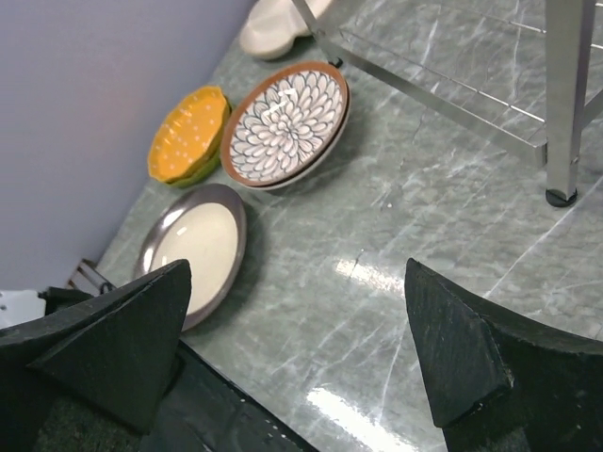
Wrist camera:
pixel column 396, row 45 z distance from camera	0.525 m.
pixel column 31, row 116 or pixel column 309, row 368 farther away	Pixel column 31, row 116.
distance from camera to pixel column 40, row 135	0.622 m.
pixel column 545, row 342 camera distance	0.068 m.
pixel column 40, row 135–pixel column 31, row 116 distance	0.032 m.
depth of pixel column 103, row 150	0.701 m.
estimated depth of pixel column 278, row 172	0.499 m.
